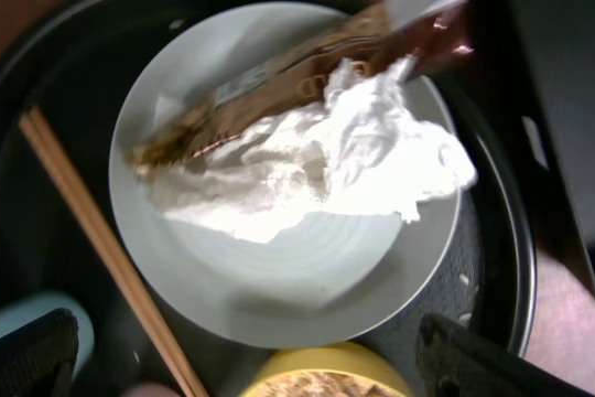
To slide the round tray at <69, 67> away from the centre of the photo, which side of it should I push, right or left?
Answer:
right
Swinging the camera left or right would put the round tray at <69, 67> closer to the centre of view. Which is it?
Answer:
left
